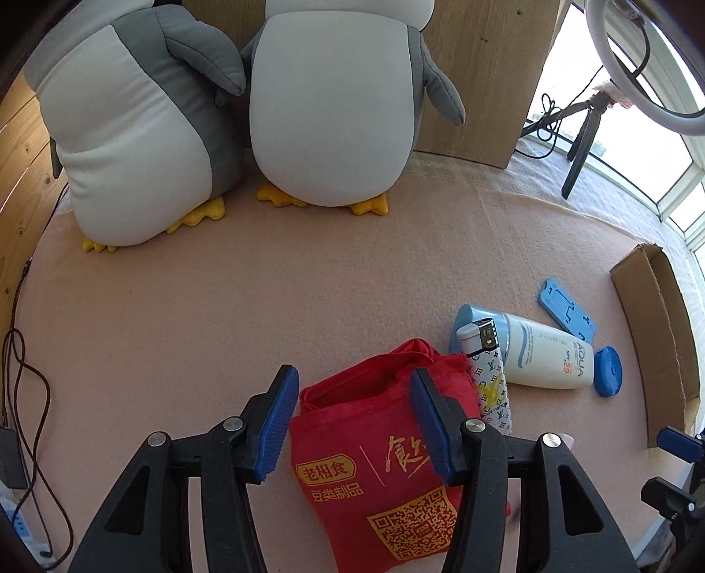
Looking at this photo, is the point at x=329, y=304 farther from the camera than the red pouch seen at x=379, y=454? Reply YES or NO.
YES

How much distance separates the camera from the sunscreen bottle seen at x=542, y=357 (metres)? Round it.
Looks like 0.15 m.

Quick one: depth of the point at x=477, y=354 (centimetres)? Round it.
Close to 13 cm.

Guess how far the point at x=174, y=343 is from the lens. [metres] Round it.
Maybe 0.15 m.

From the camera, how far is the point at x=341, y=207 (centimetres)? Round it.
It's roughly 21 cm from the lens.

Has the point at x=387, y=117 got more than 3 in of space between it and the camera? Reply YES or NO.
YES

